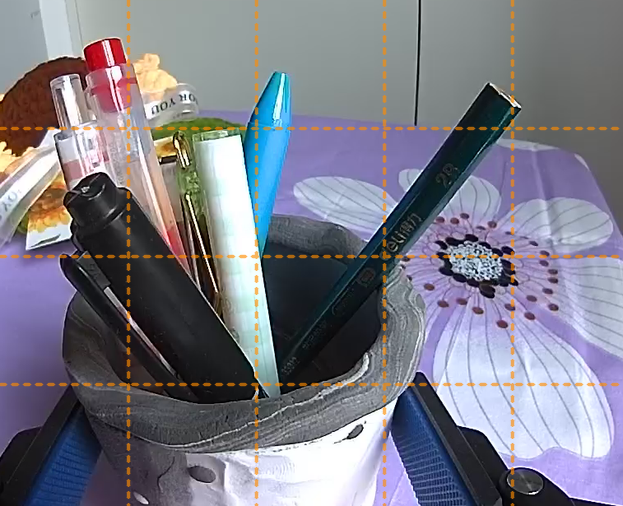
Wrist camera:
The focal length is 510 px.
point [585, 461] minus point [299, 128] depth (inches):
-11.3
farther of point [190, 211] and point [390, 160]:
point [390, 160]
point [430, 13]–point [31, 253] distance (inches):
20.9
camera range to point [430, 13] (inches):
22.7
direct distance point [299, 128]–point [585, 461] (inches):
14.4
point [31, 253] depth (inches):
11.3
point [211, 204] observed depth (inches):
3.9
